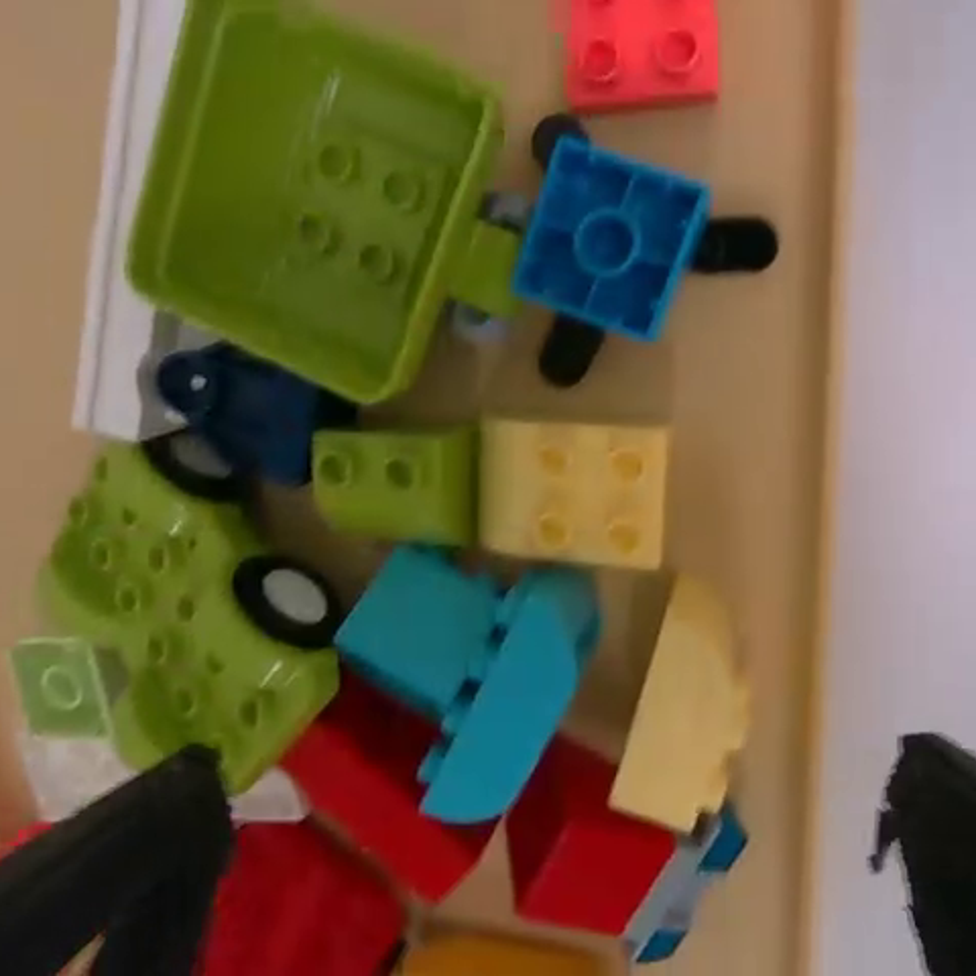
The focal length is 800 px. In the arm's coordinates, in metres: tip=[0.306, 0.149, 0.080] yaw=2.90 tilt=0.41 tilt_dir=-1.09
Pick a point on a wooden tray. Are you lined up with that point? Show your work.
Wooden tray: pixel (808, 511)
Where the gripper would land: (671, 586)
Gap right in the picture ≈ 0.029 m
Gap up in the picture ≈ 0.016 m
Picture right, in the arm's axes = (cos(yaw), sin(yaw)) = (cos(2.90), sin(2.90)) = (-0.971, 0.239)
Picture up, in the arm's axes = (-sin(yaw), cos(yaw)) = (-0.239, -0.971)
Move = gap right × picture right + gap up × picture up = 0.029 × (-0.971, 0.239) + 0.016 × (-0.239, -0.971) = (-0.032, -0.009) m
Target = tip + move = (0.306, 0.149) + (-0.032, -0.009) = (0.274, 0.140) m
Distance to move = √((-0.032)² + (-0.009)²) = 0.033 m
Lined up (within 0.02 m)? 0.033 ≥ 0.02, so no
